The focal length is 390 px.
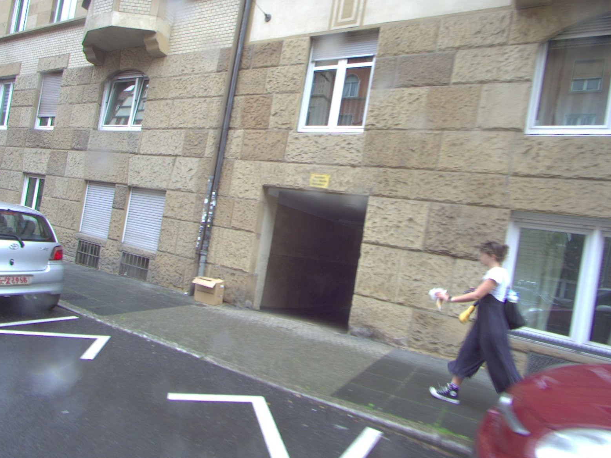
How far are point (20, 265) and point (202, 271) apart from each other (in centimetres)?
344

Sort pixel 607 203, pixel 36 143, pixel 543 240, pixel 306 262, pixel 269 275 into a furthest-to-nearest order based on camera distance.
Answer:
pixel 36 143
pixel 306 262
pixel 269 275
pixel 543 240
pixel 607 203

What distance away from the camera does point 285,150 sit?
292 inches

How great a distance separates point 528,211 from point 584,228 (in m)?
0.69

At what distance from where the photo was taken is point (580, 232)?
5.42 meters

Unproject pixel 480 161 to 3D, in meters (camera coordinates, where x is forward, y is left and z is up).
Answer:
(5.88, -2.57, 0.96)

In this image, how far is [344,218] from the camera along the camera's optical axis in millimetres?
11853

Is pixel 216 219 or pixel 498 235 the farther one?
pixel 216 219

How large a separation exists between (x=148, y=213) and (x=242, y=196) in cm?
291

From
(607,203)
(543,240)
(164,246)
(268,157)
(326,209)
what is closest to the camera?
(607,203)

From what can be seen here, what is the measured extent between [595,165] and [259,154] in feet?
17.4

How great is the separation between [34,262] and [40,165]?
826 centimetres

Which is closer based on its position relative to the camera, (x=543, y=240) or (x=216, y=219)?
(x=543, y=240)

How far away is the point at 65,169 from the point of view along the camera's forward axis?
35.7 feet

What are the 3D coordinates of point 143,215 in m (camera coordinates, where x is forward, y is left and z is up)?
(9.31, 3.99, 0.32)

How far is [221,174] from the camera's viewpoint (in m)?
8.09

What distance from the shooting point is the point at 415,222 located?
618 centimetres

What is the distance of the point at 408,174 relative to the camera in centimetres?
632

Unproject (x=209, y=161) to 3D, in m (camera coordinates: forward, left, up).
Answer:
(8.31, 2.08, 1.40)

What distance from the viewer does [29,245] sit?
16.4 feet

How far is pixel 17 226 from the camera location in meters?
5.97

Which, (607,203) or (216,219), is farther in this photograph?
(216,219)

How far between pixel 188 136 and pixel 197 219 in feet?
6.10
